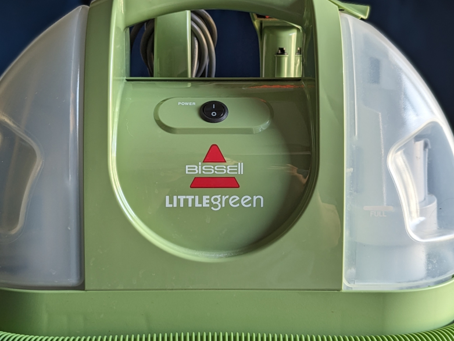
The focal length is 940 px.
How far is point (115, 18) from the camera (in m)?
0.718
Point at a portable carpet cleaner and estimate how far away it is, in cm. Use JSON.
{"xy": [213, 199], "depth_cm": 69.3}
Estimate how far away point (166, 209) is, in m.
0.696
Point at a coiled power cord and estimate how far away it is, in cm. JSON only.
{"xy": [197, 45], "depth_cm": 90.1}
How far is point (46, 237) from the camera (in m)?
0.684
